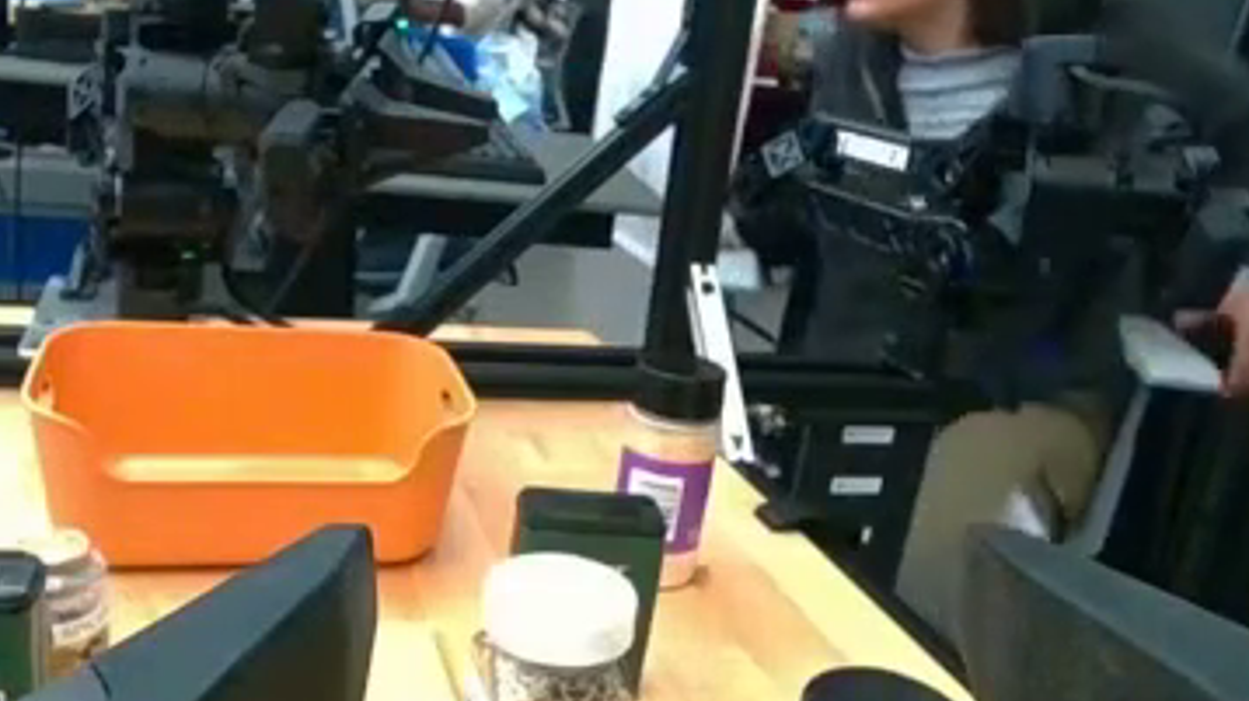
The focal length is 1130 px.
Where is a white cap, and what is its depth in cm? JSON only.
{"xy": [559, 615], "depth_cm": 31.5}
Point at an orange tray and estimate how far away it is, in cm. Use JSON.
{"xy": [235, 437], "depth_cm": 64.2}
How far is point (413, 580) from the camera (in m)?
0.528
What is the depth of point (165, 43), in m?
0.617
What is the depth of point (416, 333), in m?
0.828
